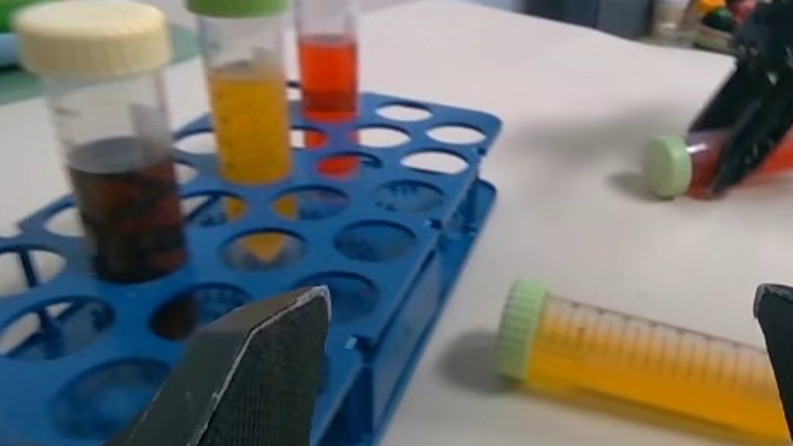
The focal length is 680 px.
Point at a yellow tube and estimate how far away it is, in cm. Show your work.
Pixel: (598, 357)
Edges: (636, 408), (661, 324)
Size in the image = √((661 - 636)² + (408 - 324)²) = 88 px
Actual size ≈ 3.0 cm
Depth = focal length × actual size / size in the image = 680 × 3.0 / 88 = 23.2 cm
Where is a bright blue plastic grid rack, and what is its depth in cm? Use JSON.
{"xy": [54, 374], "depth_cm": 16.8}
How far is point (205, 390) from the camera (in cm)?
6.8
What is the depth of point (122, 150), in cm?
18.6
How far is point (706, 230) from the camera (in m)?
0.346
